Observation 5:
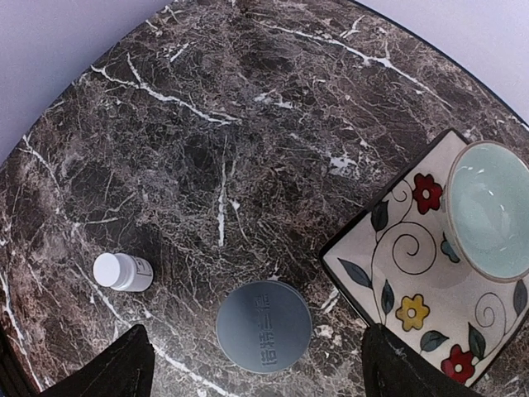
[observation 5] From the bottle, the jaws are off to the right as seen in the photo.
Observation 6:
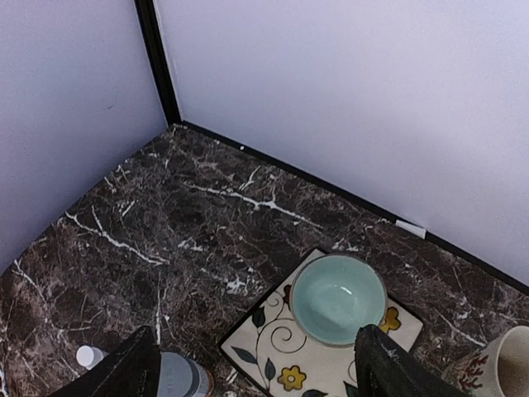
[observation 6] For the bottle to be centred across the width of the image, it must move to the right.
